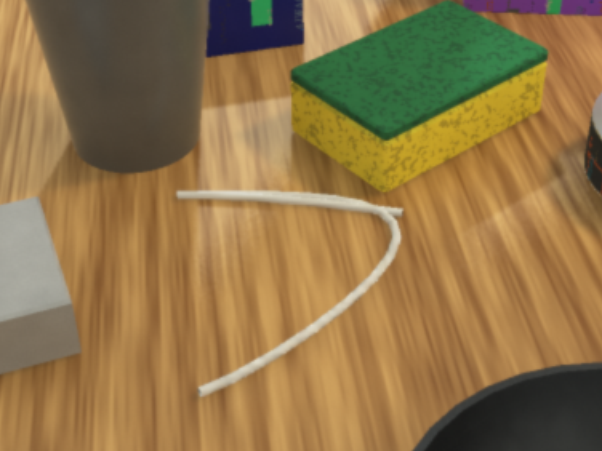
Estimate the distance between the camera and the sponge located at 417,93.
=> ~0.507 m.
Would the spot at pixel 477,93 be more than 0.8 m from the camera in this shot? Answer yes or no.
=> No.
Checking: how far is the spot at pixel 189,45 from the cup located at 122,24?
=> ~0.039 m.
is the spot at pixel 503,8 nearer to camera compared to the cup located at 122,24
Answer yes or no.
=> No.
